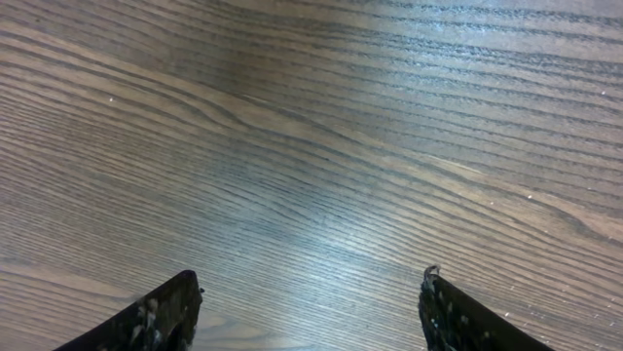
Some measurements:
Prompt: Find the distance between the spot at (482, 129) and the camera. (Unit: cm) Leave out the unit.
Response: 16

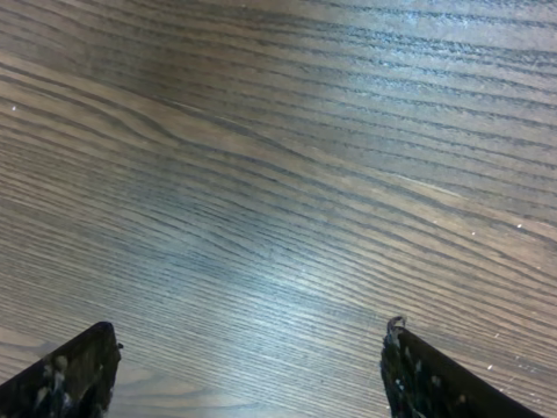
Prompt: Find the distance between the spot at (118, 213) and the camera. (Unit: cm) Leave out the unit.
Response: 18

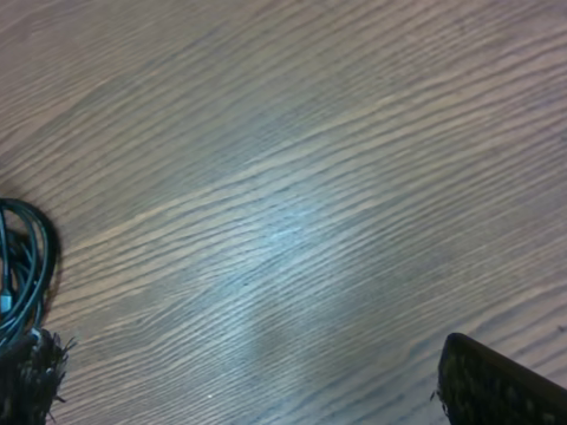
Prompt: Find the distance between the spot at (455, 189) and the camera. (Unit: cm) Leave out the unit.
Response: 27

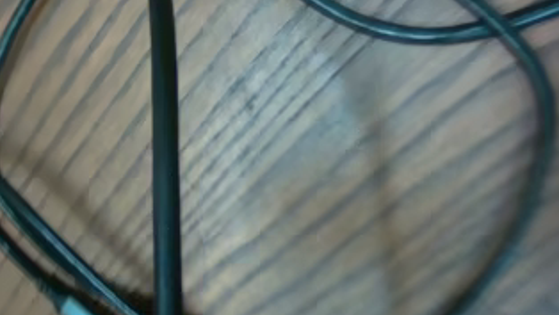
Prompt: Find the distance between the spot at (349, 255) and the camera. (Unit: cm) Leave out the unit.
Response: 19

